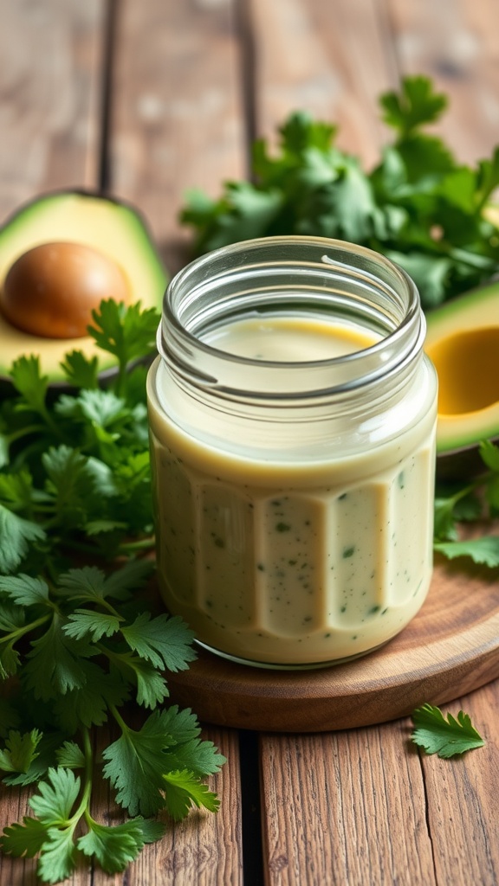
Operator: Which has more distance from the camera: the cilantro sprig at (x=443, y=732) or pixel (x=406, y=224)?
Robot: Pixel (x=406, y=224).
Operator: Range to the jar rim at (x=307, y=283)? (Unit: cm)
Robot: Approx. 47.2cm.
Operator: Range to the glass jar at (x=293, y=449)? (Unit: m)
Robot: Approx. 0.422m.
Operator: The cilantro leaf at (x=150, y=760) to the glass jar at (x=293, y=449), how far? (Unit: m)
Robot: Approx. 0.086m.
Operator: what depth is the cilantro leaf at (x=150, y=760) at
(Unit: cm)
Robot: Approx. 43.2cm.
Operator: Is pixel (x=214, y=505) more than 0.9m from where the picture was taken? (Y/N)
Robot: N.
